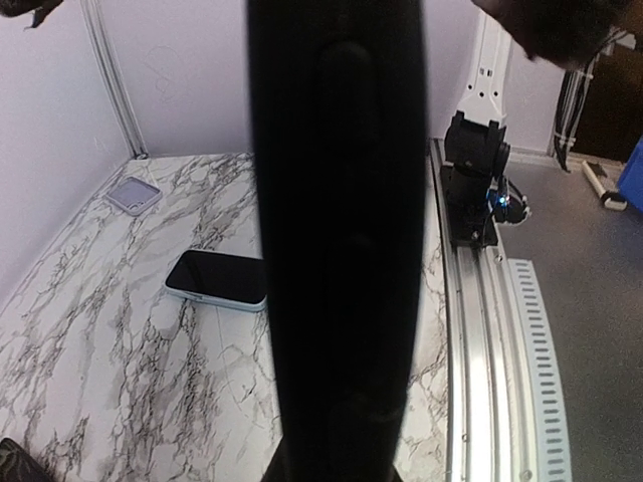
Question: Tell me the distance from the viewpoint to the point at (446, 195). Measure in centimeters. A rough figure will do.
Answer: It's 50 cm away.

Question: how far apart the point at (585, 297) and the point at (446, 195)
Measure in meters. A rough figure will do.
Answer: It comes to 0.26 m.

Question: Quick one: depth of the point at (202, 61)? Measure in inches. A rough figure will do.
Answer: About 24 in from the camera.

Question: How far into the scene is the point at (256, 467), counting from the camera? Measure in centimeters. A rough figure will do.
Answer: Maybe 26 cm.

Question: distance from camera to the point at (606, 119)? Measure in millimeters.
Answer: The depth is 554 mm.

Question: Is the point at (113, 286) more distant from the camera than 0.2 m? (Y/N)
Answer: Y

